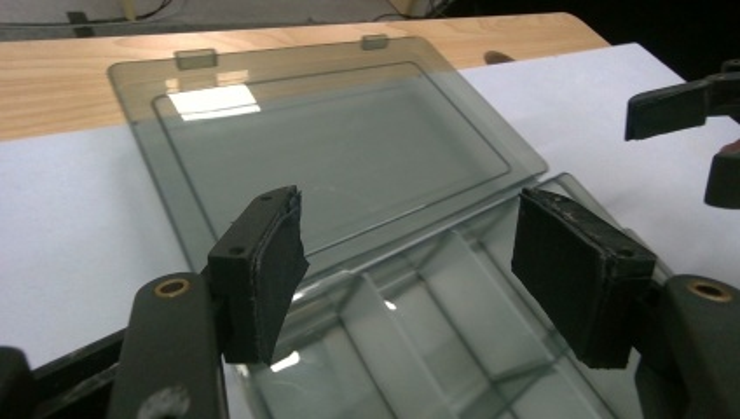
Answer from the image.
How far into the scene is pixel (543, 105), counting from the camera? about 33.5 cm
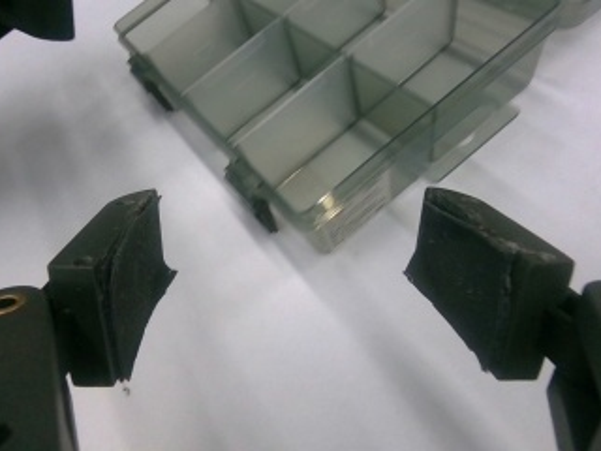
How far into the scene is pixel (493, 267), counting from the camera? about 7.7 cm
